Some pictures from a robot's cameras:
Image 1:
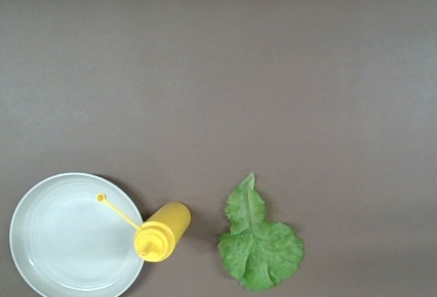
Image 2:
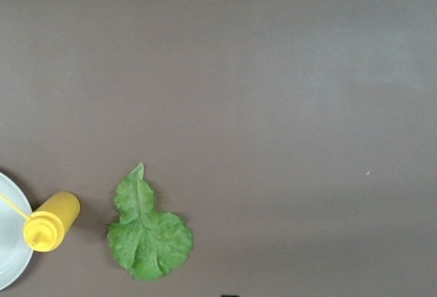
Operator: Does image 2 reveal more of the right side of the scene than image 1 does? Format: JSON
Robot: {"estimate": "yes"}
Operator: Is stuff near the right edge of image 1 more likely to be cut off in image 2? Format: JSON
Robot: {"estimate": "no"}
